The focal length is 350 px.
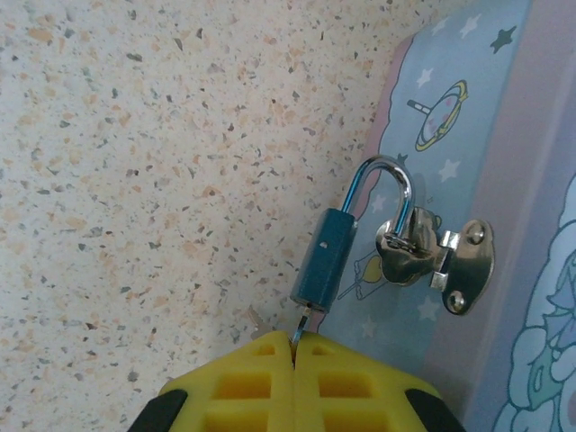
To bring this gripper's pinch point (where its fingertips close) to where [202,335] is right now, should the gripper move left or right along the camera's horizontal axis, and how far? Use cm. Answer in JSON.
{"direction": "left", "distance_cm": 3.3}

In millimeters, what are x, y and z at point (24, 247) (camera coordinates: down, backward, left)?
(8, -103, 78)

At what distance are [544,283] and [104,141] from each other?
117 mm

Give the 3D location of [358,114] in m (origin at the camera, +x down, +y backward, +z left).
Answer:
(-0.041, -0.137, -0.027)

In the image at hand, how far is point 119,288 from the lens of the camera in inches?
4.49

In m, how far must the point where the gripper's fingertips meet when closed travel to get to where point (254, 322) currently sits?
0.04

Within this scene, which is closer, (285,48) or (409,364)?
(409,364)

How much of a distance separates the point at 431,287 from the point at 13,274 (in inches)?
4.56

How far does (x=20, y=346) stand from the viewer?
10.6 centimetres

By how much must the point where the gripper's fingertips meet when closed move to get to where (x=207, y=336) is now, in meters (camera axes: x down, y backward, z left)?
(0.007, -0.033, 0.031)

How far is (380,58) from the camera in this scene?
13.7 cm

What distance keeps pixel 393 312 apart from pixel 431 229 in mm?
24

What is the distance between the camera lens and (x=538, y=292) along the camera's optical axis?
61mm

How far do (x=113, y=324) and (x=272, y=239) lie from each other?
0.06 meters

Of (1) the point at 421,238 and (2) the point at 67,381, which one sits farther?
(2) the point at 67,381

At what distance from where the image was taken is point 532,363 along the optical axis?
0.06 metres

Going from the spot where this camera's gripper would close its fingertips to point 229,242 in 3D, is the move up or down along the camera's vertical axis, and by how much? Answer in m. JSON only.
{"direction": "up", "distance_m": 0.026}

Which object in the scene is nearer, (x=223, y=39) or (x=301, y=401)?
(x=301, y=401)

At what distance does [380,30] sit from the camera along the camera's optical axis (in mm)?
136

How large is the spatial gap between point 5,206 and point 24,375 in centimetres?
5.2

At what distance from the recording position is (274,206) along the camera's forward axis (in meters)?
0.13

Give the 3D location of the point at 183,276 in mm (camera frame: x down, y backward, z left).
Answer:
(20, -121, 36)

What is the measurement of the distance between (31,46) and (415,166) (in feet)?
0.36

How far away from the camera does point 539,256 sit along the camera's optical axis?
0.201ft

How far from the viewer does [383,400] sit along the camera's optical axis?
2.38 inches
